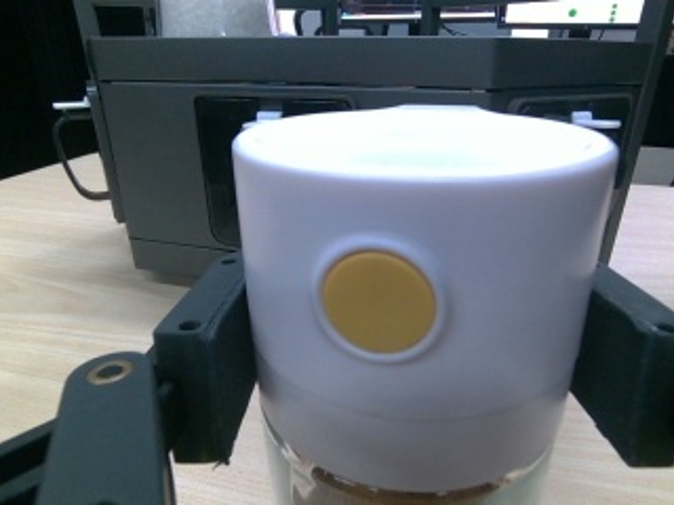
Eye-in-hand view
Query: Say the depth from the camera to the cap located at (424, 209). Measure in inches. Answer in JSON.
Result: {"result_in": 2.2}
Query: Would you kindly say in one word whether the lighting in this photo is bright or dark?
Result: Bright
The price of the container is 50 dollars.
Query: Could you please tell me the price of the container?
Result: The container costs 50 dollars.
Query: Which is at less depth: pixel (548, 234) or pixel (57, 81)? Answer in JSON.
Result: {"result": "pixel (548, 234)"}
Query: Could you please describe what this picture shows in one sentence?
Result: Dark gripper jaws are on either side of a clear container with a white lid bearing a round yellow-brown button, with a dark grey machine behind it on a light wooden table.
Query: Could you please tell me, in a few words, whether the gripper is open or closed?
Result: Open around the white lid
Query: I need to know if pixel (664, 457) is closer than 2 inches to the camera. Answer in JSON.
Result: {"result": false}
